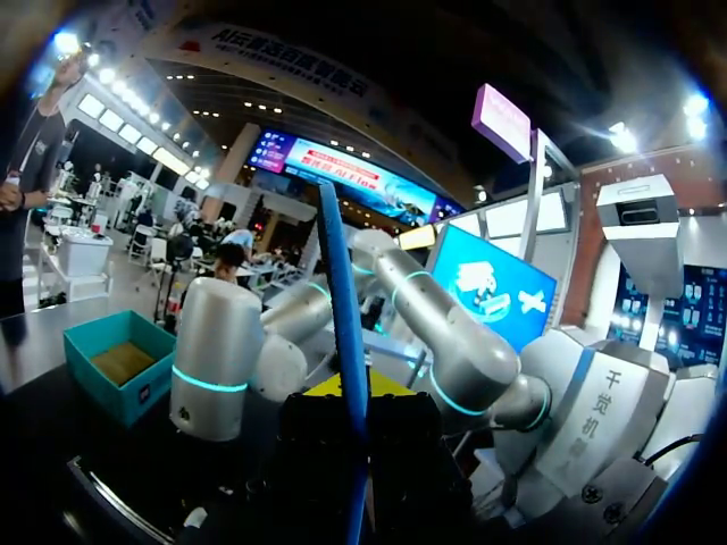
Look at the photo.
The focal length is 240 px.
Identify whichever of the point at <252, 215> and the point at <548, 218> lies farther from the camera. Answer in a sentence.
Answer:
Ranking the point at <252, 215> and the point at <548, 218> by depth, the farther comes out as the point at <252, 215>.
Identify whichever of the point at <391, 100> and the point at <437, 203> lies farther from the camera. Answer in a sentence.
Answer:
Ranking the point at <391, 100> and the point at <437, 203> by depth, the farther comes out as the point at <437, 203>.
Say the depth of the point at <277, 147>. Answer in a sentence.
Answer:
Measured from the camera, the point at <277, 147> is 6.00 m away.
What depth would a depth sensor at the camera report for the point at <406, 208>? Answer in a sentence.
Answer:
The camera is separated from the point at <406, 208> by 6.55 m.
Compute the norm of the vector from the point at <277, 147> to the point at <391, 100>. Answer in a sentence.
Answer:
The estimated distance from the point at <391, 100> to the point at <277, 147> is 3.50 m.
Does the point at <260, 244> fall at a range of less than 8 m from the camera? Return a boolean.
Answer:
True
